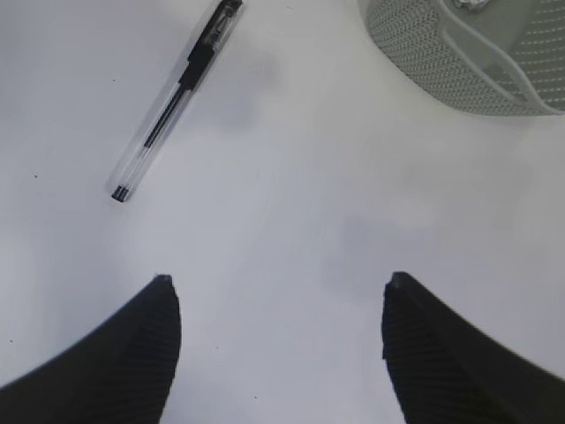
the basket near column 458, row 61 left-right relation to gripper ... right
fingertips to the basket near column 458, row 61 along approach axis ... 17.0 cm
